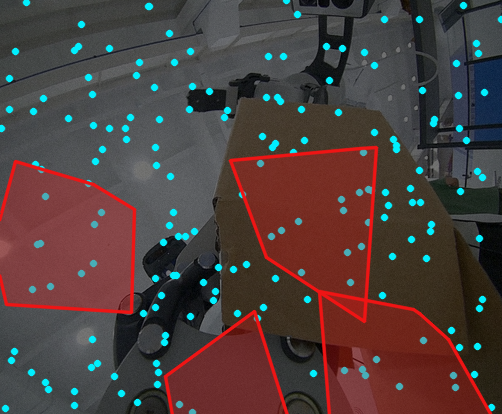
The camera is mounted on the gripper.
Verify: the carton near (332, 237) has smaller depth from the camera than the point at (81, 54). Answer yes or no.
Yes

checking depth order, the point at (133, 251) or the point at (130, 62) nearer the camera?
point at (130, 62)

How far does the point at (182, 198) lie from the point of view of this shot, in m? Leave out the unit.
3.23

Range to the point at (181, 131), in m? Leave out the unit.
3.08

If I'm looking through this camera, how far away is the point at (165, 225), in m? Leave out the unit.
3.17

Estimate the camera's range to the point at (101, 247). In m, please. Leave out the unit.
2.80

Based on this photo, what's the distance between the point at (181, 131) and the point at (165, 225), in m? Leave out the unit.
1.52

